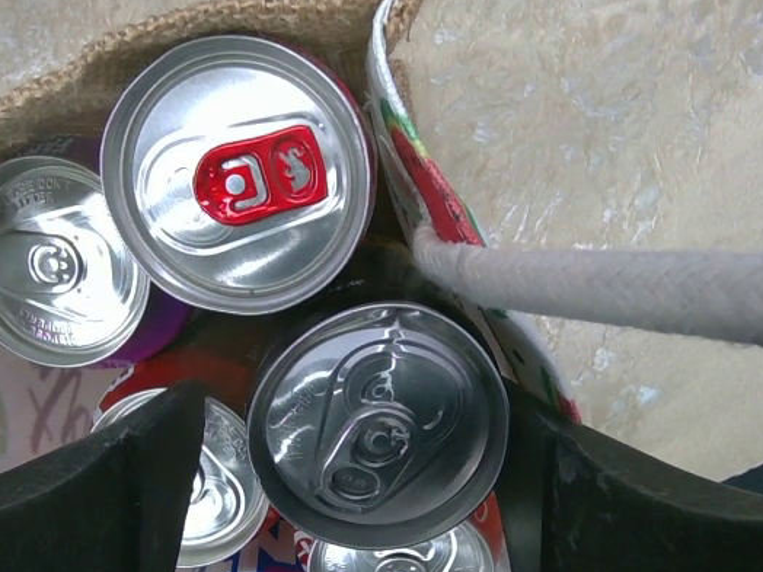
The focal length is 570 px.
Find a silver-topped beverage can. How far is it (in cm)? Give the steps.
Position in the image: (239, 179)
Edge pixels: (163, 57), (319, 290)
Span in the image = sqrt((319 - 163)**2 + (290 - 57)**2) = 280 px
Actual span ~ 5.2 cm
Depth = focal length * actual span / span in the image = 570 * 5.2 / 280 = 10.6 cm
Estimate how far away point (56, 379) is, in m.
0.195
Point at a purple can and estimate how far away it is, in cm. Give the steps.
Position in the image: (51, 278)
Edge pixels: (0, 163), (112, 366)
Span in the image = sqrt((112 - 0)**2 + (366 - 163)**2) = 232 px
Actual span ~ 5.6 cm
Depth = focal length * actual span / span in the image = 570 * 5.6 / 232 = 13.8 cm
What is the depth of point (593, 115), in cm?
23.2
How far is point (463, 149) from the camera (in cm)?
23.9
